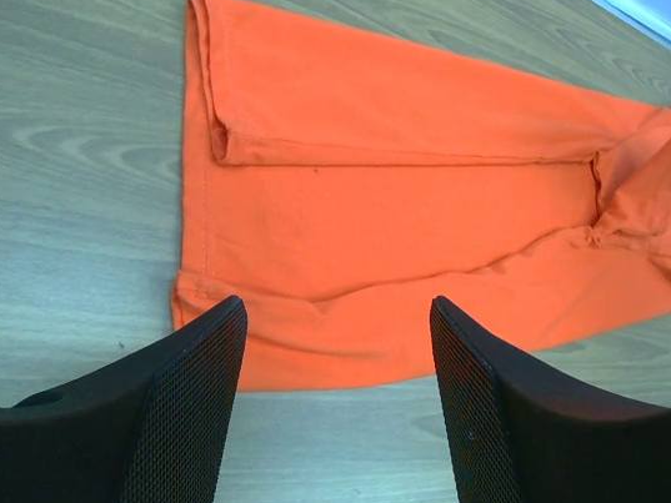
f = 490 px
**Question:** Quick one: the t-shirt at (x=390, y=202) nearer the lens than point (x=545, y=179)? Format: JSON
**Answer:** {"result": true}

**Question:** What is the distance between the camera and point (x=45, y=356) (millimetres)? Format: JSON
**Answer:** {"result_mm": 250}

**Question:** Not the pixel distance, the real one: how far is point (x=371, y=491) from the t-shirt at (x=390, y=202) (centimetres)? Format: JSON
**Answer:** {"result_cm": 19.7}

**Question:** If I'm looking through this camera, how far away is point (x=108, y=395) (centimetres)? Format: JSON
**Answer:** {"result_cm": 7.7}

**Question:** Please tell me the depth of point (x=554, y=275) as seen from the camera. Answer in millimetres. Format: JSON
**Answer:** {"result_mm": 420}

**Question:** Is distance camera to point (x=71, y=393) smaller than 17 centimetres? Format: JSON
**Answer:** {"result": true}

